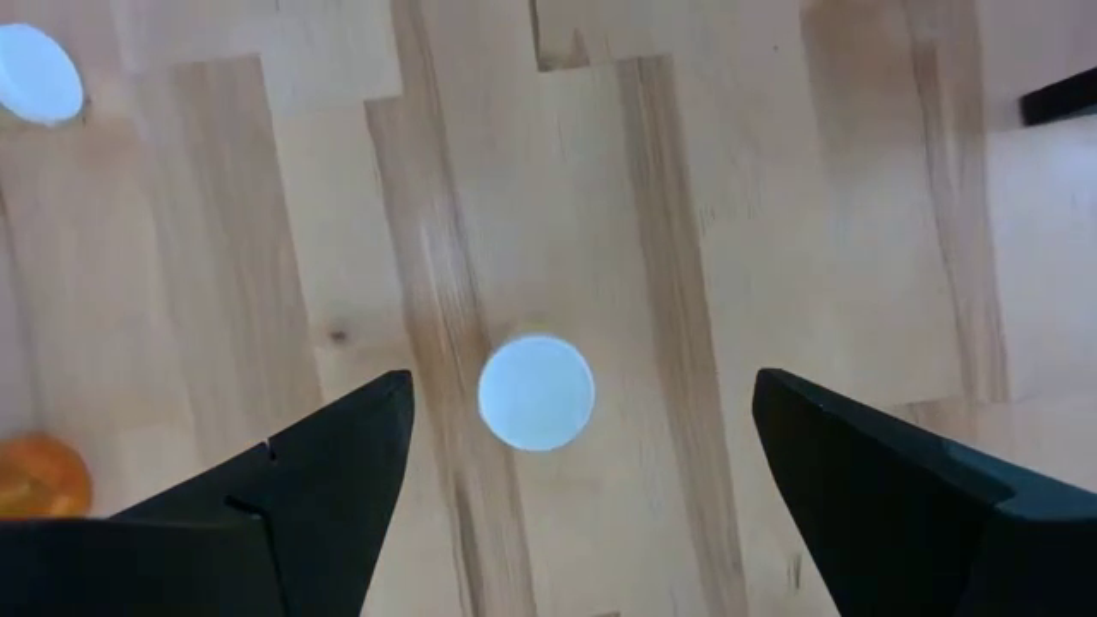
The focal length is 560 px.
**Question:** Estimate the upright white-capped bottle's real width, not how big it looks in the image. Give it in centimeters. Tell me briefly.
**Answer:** 2.6 centimetres

